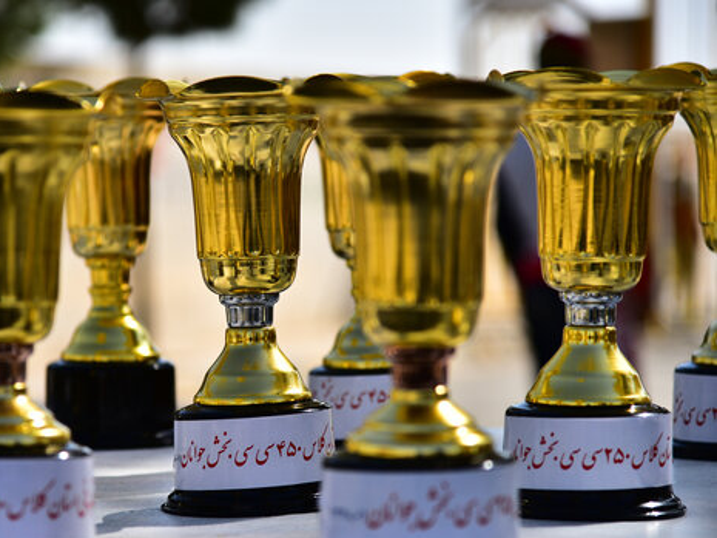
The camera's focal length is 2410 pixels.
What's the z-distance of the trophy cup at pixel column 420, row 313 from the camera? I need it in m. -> Approx. 1.30 m
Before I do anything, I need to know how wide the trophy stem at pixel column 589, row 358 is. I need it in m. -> Approx. 0.07 m
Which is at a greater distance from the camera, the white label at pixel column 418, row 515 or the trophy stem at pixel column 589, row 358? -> The trophy stem
